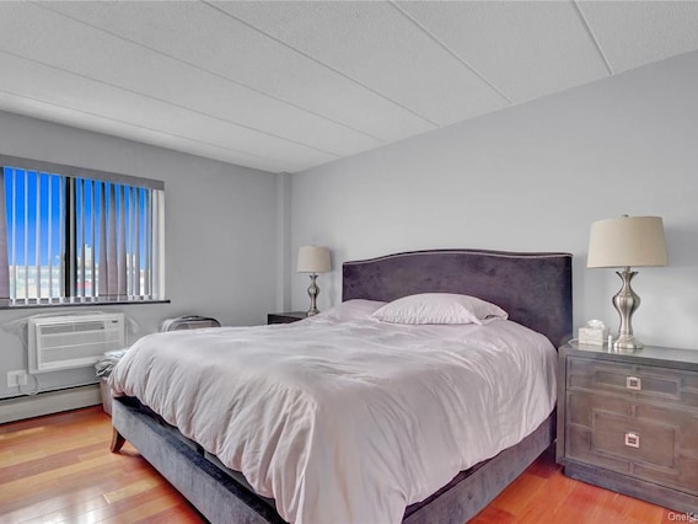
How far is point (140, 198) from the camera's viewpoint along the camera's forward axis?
373 cm

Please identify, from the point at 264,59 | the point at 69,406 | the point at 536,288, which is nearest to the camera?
the point at 264,59

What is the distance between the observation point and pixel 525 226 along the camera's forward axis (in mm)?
2901

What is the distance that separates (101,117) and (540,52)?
9.85 ft

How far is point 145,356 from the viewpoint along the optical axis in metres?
2.16

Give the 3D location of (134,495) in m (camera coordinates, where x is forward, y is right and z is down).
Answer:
(2.00, -1.06, 1.15)

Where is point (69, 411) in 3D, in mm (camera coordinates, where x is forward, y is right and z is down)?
(3202, -2228, 1189)

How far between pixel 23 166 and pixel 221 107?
63.2 inches

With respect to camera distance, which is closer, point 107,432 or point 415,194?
point 107,432

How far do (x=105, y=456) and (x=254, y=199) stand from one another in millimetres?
2873

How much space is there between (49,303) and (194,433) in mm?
2377

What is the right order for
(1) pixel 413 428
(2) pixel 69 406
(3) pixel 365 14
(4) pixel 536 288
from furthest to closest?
(2) pixel 69 406, (4) pixel 536 288, (3) pixel 365 14, (1) pixel 413 428

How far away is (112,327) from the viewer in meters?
3.40

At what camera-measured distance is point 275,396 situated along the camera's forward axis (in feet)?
4.55

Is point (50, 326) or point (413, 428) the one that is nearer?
point (413, 428)

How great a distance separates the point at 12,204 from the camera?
3.05 meters

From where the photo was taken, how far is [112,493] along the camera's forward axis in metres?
2.00

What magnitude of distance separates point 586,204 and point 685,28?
983mm

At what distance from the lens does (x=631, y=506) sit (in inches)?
76.9

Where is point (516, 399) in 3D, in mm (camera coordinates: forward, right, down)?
(1979, 802, 657)

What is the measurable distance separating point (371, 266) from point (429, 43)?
2.02m

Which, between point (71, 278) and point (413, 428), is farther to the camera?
point (71, 278)

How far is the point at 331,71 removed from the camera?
2397 millimetres
